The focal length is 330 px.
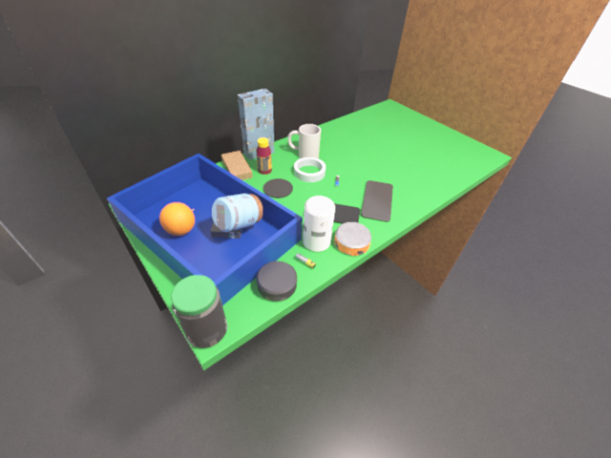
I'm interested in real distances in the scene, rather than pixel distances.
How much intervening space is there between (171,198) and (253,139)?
0.296 m

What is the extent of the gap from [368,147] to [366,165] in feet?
0.355

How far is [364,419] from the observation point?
50.13 inches

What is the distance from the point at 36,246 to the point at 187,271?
1.708 metres

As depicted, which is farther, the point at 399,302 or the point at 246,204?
the point at 399,302

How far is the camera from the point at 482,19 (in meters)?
0.990

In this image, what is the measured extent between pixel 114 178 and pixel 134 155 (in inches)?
3.95

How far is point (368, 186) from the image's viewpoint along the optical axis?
3.094 ft

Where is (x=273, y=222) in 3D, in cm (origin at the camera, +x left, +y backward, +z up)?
(8.0, -82.3, 1.6)

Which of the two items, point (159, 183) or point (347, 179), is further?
point (347, 179)

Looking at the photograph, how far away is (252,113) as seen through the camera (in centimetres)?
92.6

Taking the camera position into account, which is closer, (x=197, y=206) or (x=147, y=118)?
(x=197, y=206)

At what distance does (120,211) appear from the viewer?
74.4cm

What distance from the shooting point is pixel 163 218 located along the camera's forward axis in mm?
738

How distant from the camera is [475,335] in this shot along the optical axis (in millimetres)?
1538

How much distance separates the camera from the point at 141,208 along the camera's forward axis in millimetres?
841

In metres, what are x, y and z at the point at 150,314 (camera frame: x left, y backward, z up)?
(0.733, -1.549, -0.404)
